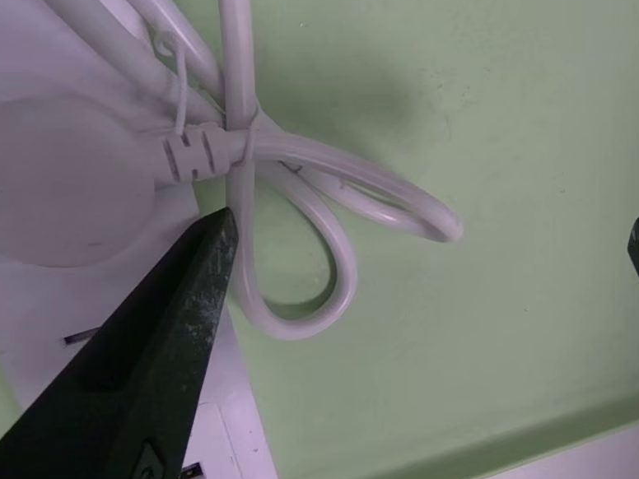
For this image, determine the depth of the spot at pixel (174, 454).
1: 9.0 cm 2: 5.8 cm
Answer: 1: 9.0 cm
hey which is further back, the spot at pixel (282, 478) or the spot at pixel (254, 5)
1: the spot at pixel (282, 478) 2: the spot at pixel (254, 5)
Answer: 1: the spot at pixel (282, 478)
Can you tell how far the spot at pixel (408, 377) is from the camera?
1: 19.2 cm 2: 35.0 cm
Answer: 1: 19.2 cm
Distance from camera to the spot at pixel (557, 119): does it exceed 8 cm?
1: No 2: Yes
Answer: 2: Yes
What is the distance between the camera and the spot at pixel (306, 299)?
1: 31.0 cm 2: 17.1 cm 3: 9.5 cm 4: 56.0 cm
Answer: 2: 17.1 cm
